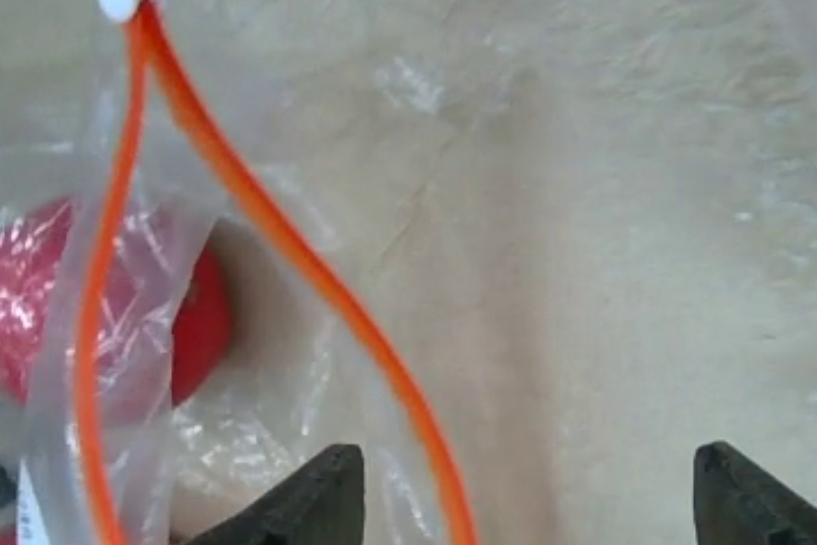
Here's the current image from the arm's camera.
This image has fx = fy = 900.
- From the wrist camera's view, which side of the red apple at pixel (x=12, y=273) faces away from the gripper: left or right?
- left
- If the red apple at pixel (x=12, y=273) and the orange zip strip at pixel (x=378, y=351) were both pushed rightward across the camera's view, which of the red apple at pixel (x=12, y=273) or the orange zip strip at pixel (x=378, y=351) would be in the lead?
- the orange zip strip
